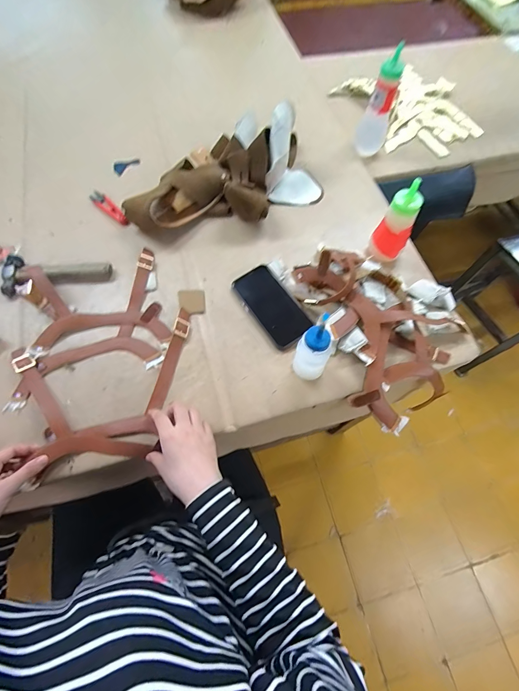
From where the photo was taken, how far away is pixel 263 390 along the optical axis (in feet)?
1.684

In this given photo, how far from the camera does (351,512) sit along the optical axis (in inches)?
42.59

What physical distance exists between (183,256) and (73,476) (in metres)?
0.407

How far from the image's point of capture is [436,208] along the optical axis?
2.596 feet

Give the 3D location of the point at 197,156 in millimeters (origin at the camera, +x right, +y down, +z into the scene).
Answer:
(-134, -412, 712)

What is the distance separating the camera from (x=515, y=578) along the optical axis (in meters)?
1.020

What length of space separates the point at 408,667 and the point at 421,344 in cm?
105.7

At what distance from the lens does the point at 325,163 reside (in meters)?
0.714

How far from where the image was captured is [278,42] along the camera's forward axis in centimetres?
86.2

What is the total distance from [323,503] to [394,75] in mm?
1153

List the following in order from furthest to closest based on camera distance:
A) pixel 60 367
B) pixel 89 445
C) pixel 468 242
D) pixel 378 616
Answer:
1. pixel 468 242
2. pixel 378 616
3. pixel 60 367
4. pixel 89 445

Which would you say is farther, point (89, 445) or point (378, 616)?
point (378, 616)

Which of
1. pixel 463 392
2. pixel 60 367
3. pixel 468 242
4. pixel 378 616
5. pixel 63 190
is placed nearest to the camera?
pixel 60 367

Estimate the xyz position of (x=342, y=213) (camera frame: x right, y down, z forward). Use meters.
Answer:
(0.171, -0.269, 0.665)

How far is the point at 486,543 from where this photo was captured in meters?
1.084

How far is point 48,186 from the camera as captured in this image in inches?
30.09

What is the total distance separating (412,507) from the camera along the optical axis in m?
1.076

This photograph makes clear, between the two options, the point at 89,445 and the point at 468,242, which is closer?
the point at 89,445

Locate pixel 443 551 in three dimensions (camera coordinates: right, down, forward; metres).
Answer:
(0.596, 0.669, 1.026)

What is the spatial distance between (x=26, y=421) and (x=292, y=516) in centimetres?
87.5

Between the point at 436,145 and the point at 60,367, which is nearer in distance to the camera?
the point at 60,367

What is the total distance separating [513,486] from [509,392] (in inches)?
14.04

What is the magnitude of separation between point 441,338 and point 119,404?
21.14 inches
